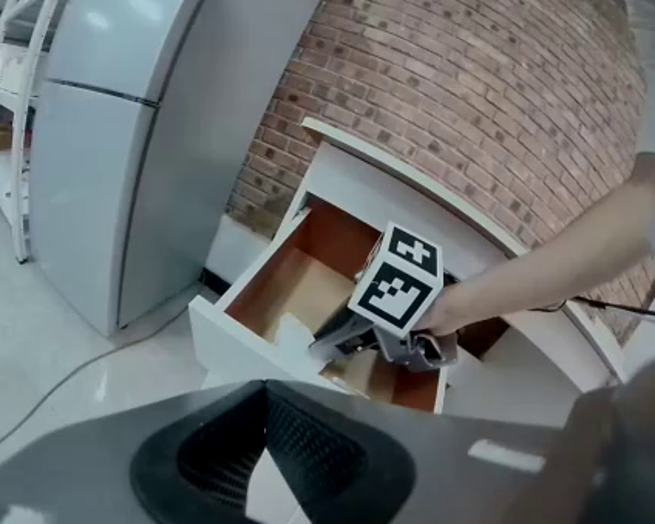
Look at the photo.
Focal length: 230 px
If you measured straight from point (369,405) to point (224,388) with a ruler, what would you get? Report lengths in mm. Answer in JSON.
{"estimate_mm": 62}

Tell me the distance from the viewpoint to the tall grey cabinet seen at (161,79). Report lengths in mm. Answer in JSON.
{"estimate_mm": 292}

